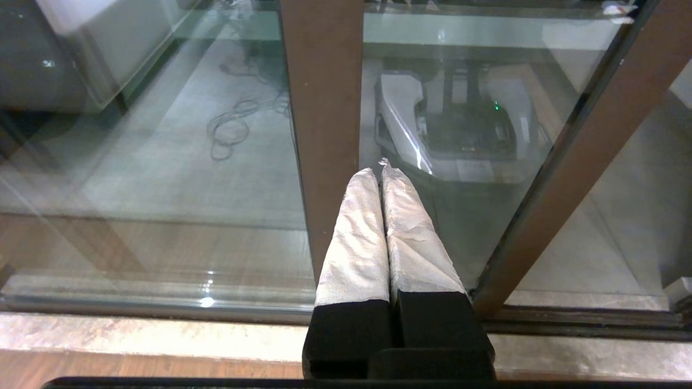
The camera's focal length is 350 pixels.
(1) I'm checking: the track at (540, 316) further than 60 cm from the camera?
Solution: yes
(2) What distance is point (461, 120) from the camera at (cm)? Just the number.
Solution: 49.5
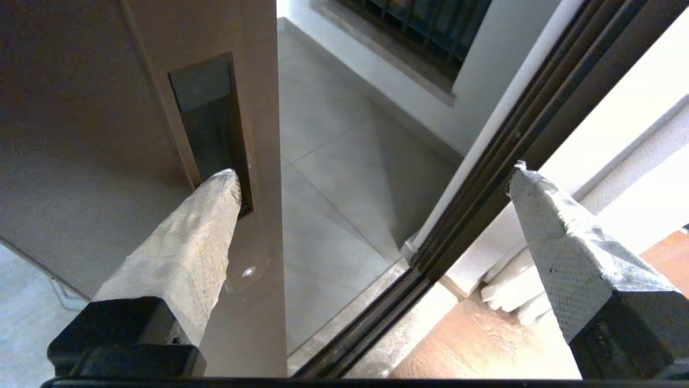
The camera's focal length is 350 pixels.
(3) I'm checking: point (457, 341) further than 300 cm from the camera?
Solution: no
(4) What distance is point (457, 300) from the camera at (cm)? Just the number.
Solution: 113.0
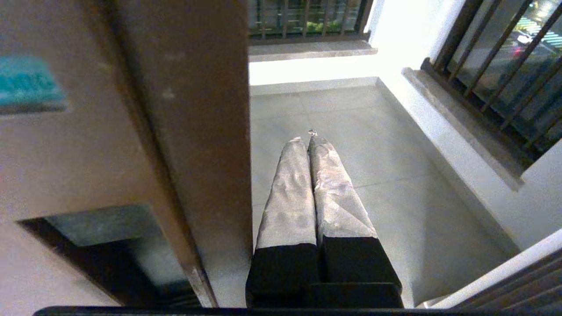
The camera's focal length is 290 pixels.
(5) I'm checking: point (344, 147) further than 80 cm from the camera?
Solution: yes
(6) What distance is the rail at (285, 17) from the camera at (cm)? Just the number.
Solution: 164.8
